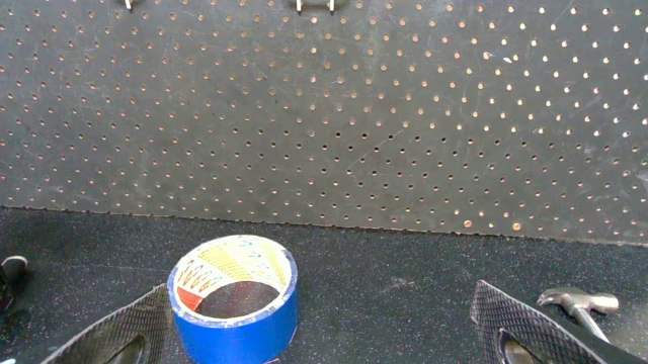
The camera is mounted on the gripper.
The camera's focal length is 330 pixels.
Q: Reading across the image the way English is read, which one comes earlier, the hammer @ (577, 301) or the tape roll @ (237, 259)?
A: the tape roll
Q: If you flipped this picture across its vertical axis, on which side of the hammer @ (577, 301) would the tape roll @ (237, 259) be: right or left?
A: right
